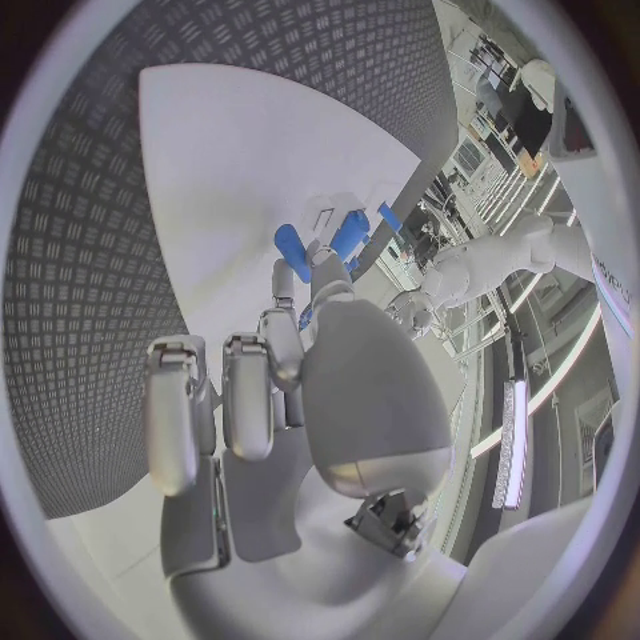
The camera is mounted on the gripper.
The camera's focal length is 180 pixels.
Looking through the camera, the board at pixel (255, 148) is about 72 millimetres away.
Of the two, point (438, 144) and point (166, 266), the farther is point (438, 144).
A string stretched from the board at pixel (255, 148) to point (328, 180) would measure 75 millimetres.
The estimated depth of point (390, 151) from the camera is 158 millimetres.
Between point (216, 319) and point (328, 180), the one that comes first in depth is point (328, 180).
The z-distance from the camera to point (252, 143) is 69 millimetres.
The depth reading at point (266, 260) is 150 millimetres.
